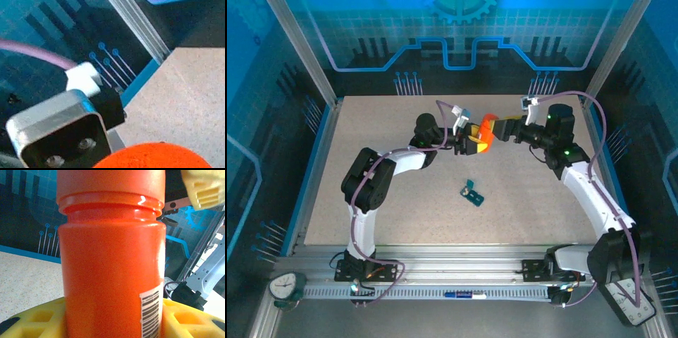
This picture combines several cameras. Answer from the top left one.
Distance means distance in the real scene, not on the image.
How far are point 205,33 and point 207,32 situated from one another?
0.036 ft

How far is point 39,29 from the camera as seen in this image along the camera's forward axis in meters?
0.810

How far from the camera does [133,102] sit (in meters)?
0.830

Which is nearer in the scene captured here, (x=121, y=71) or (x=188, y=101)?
(x=188, y=101)

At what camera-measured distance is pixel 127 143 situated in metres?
0.715

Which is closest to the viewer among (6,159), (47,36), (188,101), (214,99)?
(6,159)

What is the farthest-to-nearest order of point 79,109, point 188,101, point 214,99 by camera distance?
point 188,101 > point 214,99 > point 79,109

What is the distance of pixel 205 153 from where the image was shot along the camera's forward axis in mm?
537

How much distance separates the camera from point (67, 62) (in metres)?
0.221

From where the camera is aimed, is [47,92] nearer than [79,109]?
No

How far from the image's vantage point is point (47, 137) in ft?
0.509

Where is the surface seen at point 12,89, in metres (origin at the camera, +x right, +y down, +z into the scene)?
(-0.222, 0.015, 0.790)

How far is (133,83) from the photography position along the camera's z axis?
92.7cm

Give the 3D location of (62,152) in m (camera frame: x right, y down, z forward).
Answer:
(-0.024, 0.034, 0.164)

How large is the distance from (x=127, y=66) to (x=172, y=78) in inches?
6.75

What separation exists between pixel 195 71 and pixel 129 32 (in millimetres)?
252

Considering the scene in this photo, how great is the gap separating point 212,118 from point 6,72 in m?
0.469

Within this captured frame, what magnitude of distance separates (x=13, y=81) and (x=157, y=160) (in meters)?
0.724

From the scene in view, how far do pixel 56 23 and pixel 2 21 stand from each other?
4.68 inches

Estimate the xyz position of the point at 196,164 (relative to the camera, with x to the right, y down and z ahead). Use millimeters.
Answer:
(27, 26, 100)

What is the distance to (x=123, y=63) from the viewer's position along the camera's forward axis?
36.27 inches

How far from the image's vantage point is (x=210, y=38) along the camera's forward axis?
2.489 ft

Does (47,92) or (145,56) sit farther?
(145,56)
